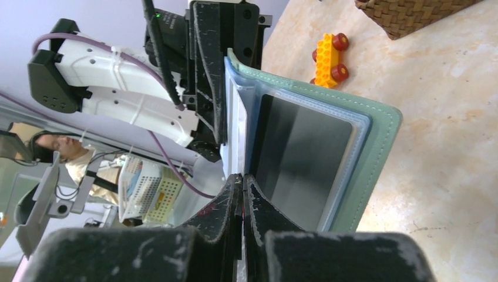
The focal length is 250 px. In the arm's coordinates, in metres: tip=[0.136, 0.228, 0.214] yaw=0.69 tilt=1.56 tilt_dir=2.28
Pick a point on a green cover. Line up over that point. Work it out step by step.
Green cover: at (384, 114)
Where the gripper would land: (424, 241)
Error right in the picture ≈ 0.077 m (measured parallel to the ground, though from here the point appears left of the landing spot)
Error up in the picture ≈ 0.002 m
Picture right, in the arm's axes = (cos(yaw), sin(yaw)) = (cos(0.69), sin(0.69)) = (0.771, 0.637)
Picture up, in the arm's axes = (-sin(yaw), cos(yaw)) = (-0.637, 0.771)
Move = error right × picture right + error up × picture up = 0.077 × (0.771, 0.637) + 0.002 × (-0.637, 0.771) = (0.058, 0.051) m
Goal = tip + move = (0.136, 0.228) + (0.058, 0.051) = (0.194, 0.279) m
Distance to move = √(0.058² + 0.051²) = 0.077 m
Already lined up (within 0.02 m)? 0.077 ≥ 0.02, so no
